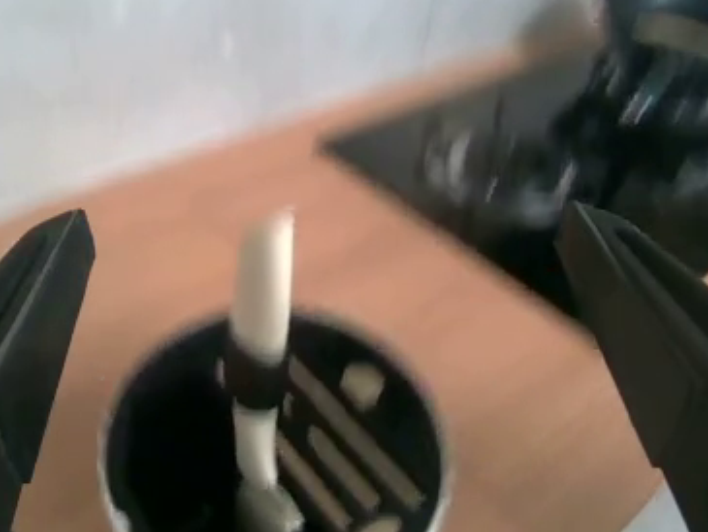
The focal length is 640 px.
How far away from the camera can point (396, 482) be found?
9.84 inches

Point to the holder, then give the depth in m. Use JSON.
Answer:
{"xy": [148, 482], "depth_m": 0.241}

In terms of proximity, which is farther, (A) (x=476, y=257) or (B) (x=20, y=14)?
(A) (x=476, y=257)

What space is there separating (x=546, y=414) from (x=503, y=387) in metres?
0.039

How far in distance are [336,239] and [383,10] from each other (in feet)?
1.059

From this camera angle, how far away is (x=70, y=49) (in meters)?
0.590

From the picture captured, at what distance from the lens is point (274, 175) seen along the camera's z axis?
742 mm

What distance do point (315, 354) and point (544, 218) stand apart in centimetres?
47.5

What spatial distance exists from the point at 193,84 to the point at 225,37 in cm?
6.3

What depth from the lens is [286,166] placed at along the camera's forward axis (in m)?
0.758

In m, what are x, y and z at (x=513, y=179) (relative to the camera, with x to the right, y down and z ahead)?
(0.179, -0.100, 0.752)

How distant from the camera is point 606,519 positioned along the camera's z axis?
1.571ft

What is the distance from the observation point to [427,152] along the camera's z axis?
791mm

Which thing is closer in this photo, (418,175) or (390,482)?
(390,482)

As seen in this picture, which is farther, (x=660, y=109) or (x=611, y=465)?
(x=660, y=109)

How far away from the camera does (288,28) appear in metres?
0.725

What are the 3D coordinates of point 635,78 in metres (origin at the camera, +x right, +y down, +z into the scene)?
(0.333, -0.225, 0.794)

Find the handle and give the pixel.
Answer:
[266,290]

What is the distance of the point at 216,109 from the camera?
738 mm
